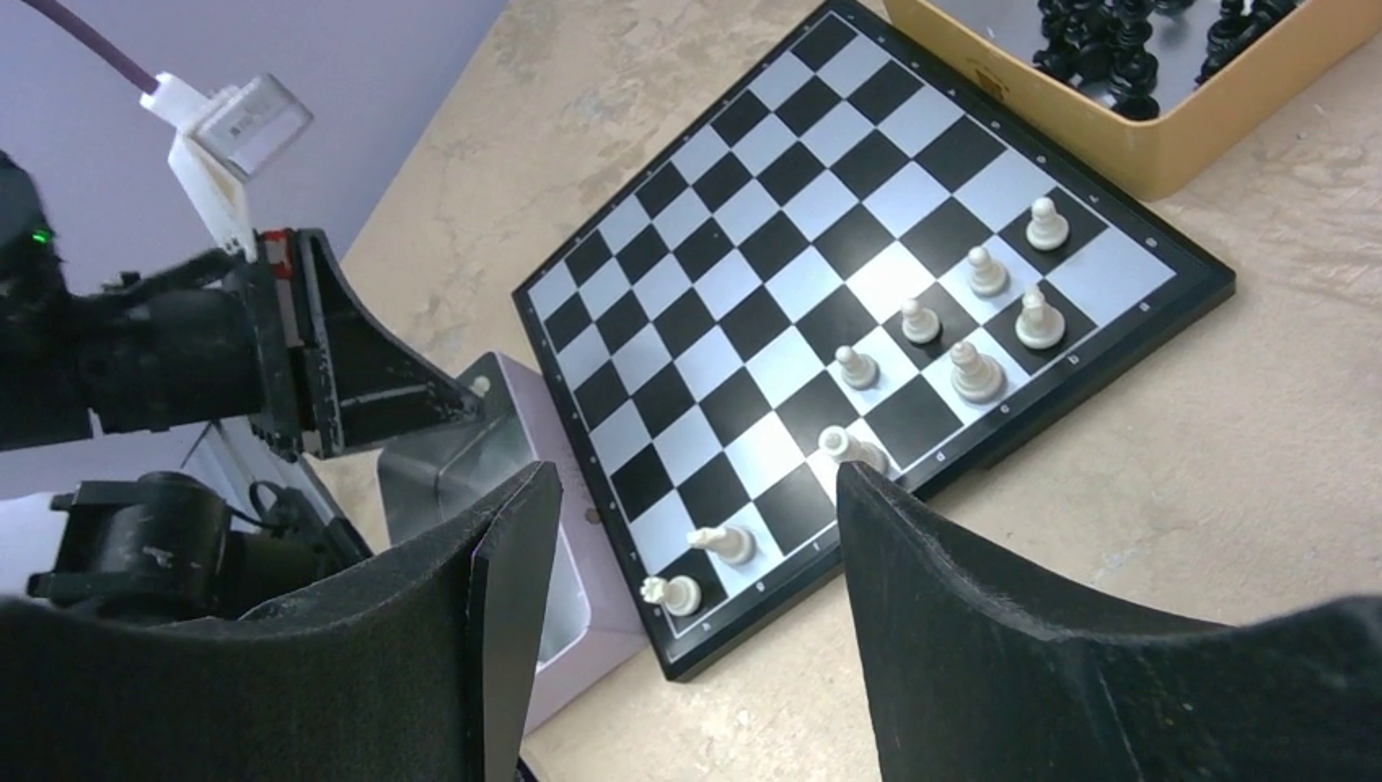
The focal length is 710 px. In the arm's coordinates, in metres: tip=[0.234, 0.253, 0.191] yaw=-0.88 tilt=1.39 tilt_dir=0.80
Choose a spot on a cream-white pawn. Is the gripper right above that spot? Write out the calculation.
Cream-white pawn: pixel (1048, 228)
Spot straight below the gripper: (922, 599)
Gap right in the picture ≈ 0.074 m
Gap up in the picture ≈ 0.140 m
Picture right, in the arm's axes = (cos(yaw), sin(yaw)) = (cos(-0.88), sin(-0.88)) = (0.637, -0.771)
Picture up, in the arm's axes = (-sin(yaw), cos(yaw)) = (0.771, 0.637)
Move = gap right × picture right + gap up × picture up = 0.074 × (0.637, -0.771) + 0.140 × (0.771, 0.637) = (0.155, 0.032) m
New position = tip + move = (0.234, 0.253) + (0.155, 0.032) = (0.389, 0.285) m
Length of the move = √(0.155² + 0.032²) = 0.158 m
Lined up (within 0.02 m)? 0.158 ≥ 0.02, so no
